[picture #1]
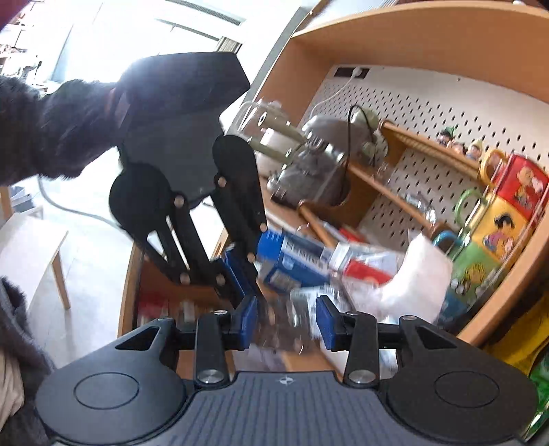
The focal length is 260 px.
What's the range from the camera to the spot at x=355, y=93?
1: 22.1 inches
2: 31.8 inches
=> 2: 31.8 inches
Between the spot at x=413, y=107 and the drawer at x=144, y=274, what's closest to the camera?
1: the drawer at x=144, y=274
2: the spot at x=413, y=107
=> 1: the drawer at x=144, y=274
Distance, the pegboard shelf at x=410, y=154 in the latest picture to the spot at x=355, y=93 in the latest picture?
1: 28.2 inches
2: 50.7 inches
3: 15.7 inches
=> 3: 15.7 inches
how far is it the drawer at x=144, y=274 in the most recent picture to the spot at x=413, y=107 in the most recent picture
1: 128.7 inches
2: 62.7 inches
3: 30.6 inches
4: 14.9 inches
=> 3: 30.6 inches
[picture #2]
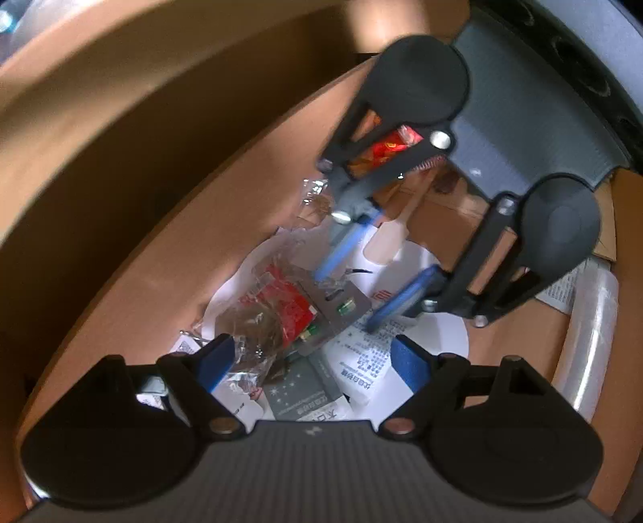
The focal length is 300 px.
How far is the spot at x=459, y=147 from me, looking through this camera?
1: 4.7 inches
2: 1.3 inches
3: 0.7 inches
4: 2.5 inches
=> 1: 4.7 inches
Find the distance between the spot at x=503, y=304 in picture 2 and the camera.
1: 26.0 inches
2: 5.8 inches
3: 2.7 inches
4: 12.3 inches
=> 2: 5.8 inches
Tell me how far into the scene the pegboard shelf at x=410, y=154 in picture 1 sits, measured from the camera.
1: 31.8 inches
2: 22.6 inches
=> 2: 22.6 inches
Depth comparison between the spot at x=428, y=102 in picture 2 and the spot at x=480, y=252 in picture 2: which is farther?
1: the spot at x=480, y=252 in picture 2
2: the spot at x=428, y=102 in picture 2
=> 1: the spot at x=480, y=252 in picture 2
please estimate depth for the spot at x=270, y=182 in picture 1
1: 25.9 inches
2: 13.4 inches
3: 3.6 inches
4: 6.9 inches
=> 1: 25.9 inches
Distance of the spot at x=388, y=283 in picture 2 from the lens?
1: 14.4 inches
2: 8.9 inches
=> 2: 8.9 inches
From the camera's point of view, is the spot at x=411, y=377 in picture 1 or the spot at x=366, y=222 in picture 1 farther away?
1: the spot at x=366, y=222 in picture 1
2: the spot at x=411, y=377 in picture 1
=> 1: the spot at x=366, y=222 in picture 1
